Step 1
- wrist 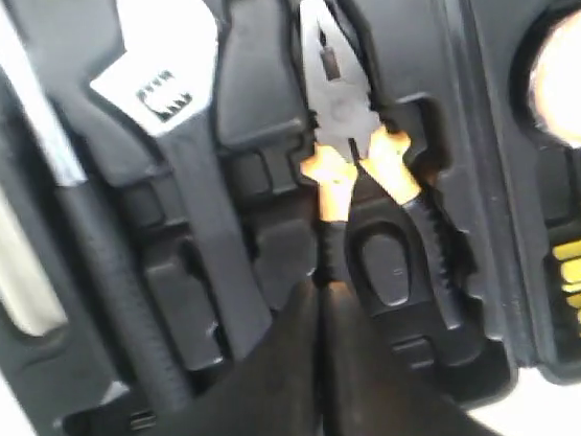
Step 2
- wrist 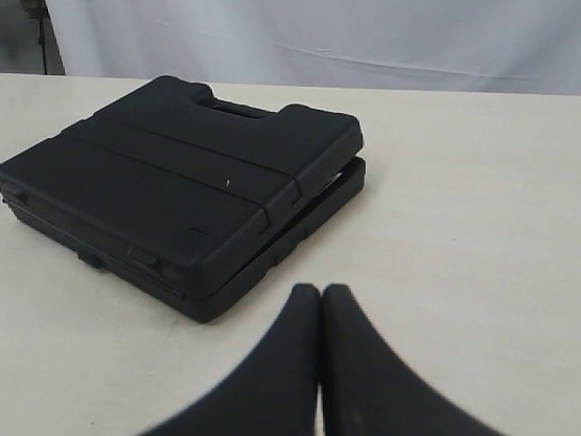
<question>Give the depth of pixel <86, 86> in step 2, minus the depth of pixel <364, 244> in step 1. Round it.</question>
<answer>60 cm</answer>
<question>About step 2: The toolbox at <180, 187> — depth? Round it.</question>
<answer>about 41 cm</answer>
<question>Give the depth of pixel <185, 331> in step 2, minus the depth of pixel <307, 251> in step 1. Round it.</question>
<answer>16 cm</answer>
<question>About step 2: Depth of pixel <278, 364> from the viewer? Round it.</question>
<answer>about 8 cm</answer>
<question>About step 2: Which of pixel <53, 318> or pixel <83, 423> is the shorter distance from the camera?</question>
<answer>pixel <83, 423></answer>
